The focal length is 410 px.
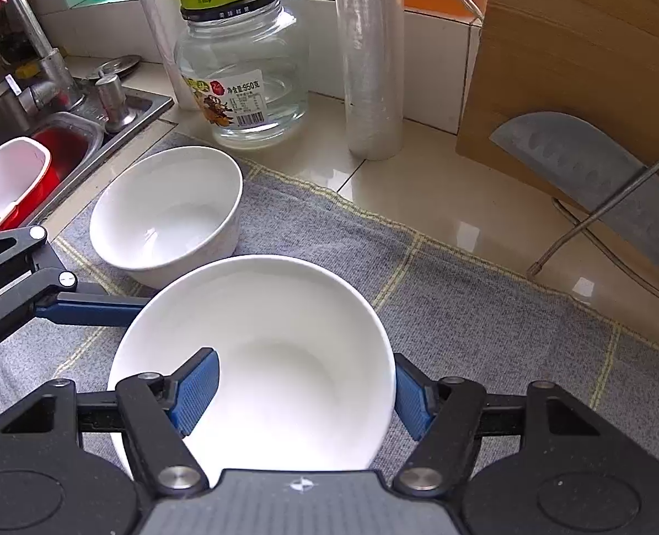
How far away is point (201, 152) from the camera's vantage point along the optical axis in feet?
0.903

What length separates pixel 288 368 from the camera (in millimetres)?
162

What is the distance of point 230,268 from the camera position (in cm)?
15.8

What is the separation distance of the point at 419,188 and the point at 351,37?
0.125 metres

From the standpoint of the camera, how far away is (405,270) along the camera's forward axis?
264 millimetres

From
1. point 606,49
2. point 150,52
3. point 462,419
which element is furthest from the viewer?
point 150,52

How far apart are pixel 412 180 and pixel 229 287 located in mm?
202

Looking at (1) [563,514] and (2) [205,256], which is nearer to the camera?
(1) [563,514]

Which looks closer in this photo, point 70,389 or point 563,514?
point 563,514

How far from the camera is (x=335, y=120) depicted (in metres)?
0.370

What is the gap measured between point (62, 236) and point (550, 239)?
0.403 m

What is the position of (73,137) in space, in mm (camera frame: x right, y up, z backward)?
(-325, 167, -431)

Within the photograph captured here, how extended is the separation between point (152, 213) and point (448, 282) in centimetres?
21.8

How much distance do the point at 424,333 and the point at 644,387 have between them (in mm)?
157

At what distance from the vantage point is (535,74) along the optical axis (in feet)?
0.625

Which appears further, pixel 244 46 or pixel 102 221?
pixel 244 46

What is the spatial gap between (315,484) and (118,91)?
472 mm

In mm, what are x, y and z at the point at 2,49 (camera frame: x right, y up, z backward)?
(-685, 466, -566)

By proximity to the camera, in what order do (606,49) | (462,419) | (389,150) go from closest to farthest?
1. (462,419)
2. (606,49)
3. (389,150)

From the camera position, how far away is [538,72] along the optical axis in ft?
0.619

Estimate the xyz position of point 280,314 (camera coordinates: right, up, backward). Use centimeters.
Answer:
(-2.0, -1.9, -16.3)

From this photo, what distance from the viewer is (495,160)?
0.235m

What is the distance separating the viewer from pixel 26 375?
23.0 centimetres
